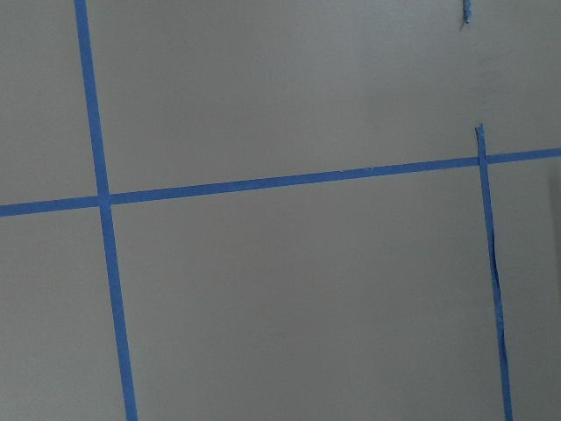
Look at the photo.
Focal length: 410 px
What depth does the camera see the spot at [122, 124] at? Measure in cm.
38.3 centimetres.
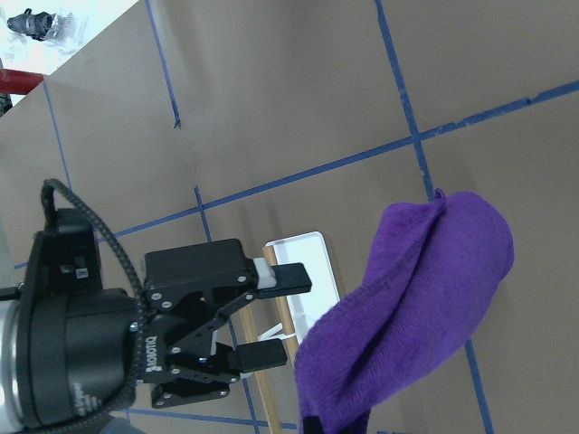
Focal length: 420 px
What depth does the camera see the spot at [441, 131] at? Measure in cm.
51.3 centimetres.
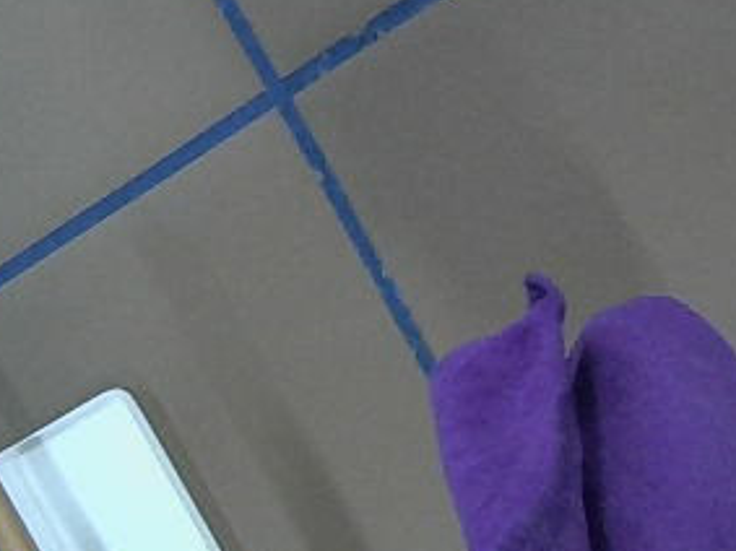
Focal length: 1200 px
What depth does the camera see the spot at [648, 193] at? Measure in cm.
53.7 centimetres.
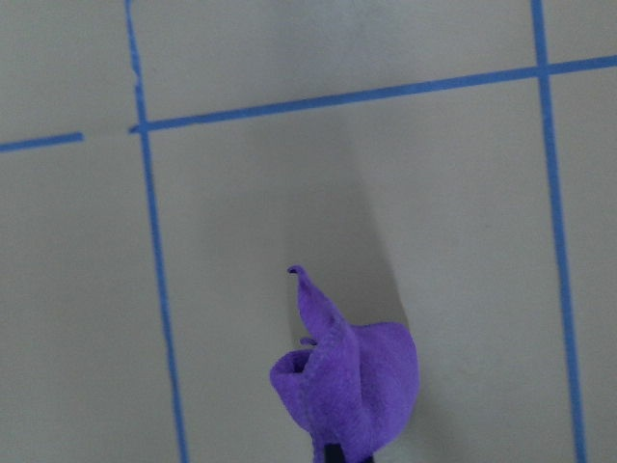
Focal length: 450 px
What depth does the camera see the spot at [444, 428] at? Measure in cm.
43.7 centimetres.
